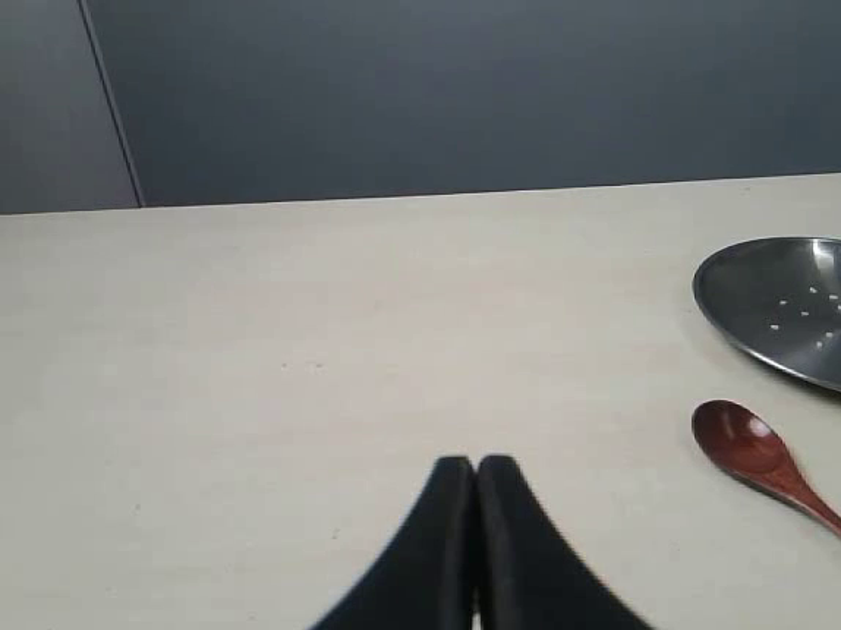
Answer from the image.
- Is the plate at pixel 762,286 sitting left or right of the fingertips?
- It's right for the plate at pixel 762,286.
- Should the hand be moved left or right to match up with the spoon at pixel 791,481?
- Right!
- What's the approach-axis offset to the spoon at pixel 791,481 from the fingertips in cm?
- 20.1 centimeters.
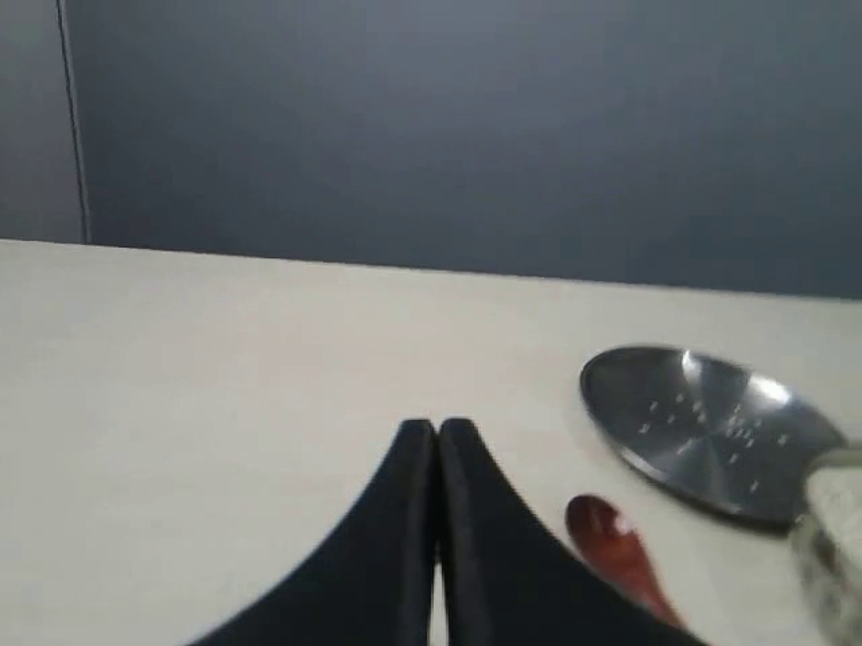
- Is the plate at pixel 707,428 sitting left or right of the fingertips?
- It's right for the plate at pixel 707,428.
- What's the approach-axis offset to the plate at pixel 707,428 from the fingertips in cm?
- 33.9 centimeters.
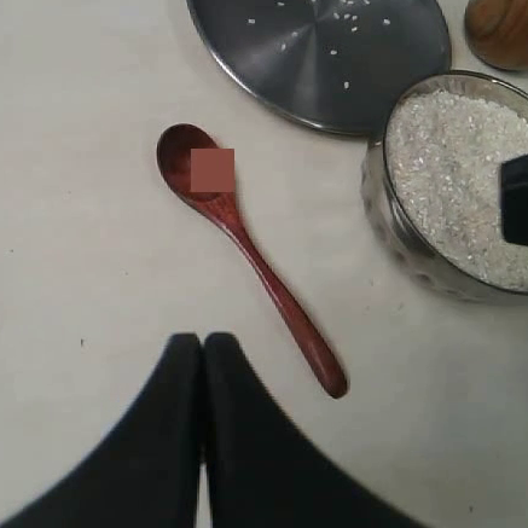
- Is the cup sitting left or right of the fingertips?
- It's right for the cup.
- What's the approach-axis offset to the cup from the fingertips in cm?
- 33.0 centimeters.
